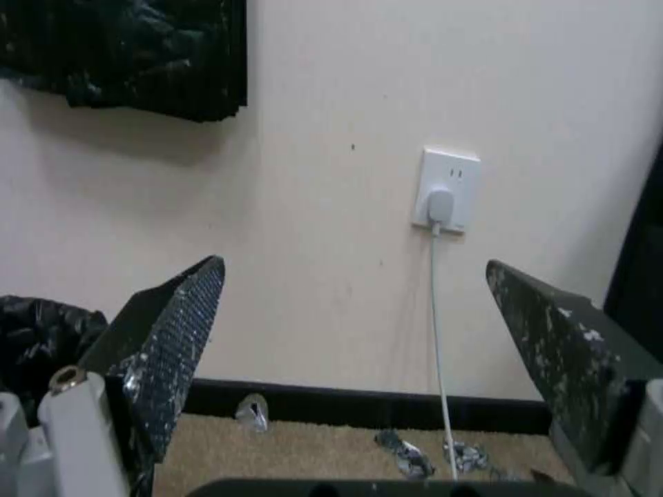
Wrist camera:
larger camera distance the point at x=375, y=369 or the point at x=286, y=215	point at x=375, y=369
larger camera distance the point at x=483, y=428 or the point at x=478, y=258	point at x=483, y=428
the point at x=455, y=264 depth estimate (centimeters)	54
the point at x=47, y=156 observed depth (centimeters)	47
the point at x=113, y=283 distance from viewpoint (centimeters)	53
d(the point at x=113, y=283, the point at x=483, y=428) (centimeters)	67
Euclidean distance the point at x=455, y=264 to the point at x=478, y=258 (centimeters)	4
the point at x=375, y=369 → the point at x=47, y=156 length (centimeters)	56
